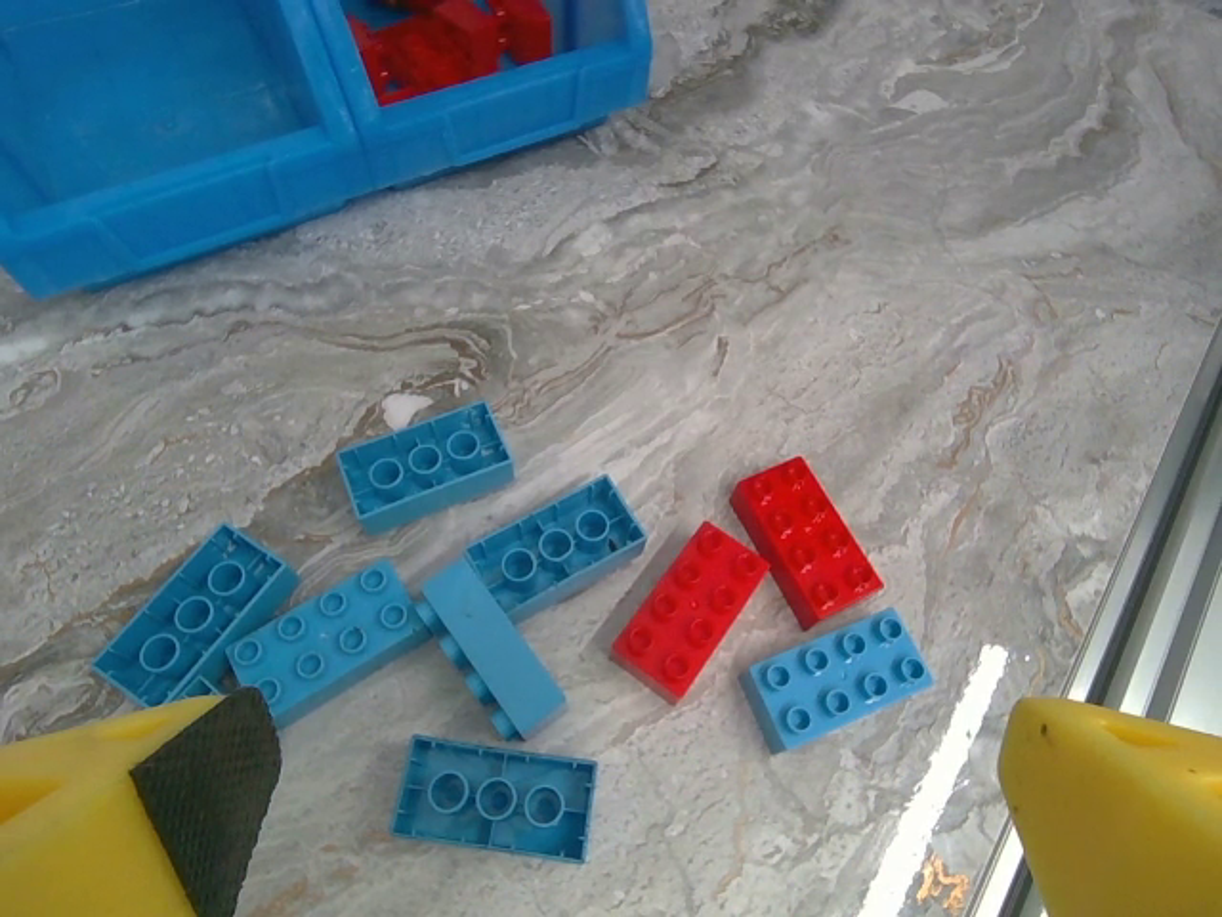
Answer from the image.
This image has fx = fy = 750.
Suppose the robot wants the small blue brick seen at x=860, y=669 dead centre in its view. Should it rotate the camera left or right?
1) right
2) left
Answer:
1
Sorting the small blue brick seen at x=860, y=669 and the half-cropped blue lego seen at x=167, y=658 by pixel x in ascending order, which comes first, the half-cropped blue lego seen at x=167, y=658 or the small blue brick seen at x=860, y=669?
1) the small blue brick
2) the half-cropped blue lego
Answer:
2
